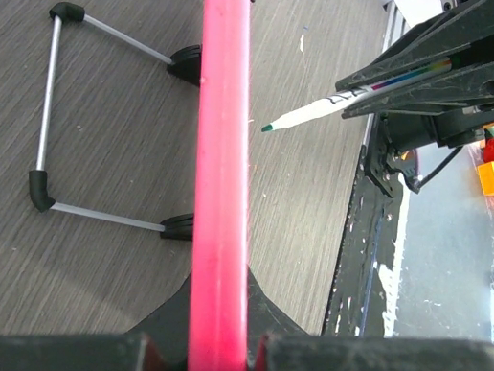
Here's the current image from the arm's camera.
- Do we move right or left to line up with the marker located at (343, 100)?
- Right
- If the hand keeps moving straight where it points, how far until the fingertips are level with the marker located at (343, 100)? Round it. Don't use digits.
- Thirteen centimetres
